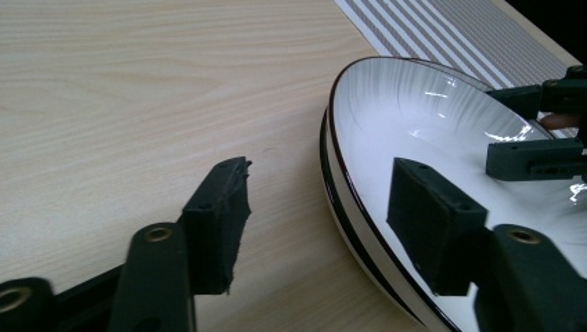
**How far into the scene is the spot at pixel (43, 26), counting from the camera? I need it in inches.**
7.1 in

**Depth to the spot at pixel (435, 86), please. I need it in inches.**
8.2 in

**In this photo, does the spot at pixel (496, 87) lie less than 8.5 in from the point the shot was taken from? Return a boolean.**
False

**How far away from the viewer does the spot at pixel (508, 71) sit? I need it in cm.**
33.5 cm

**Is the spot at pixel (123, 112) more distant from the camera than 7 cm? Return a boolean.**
True

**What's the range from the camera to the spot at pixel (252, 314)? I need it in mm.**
130 mm

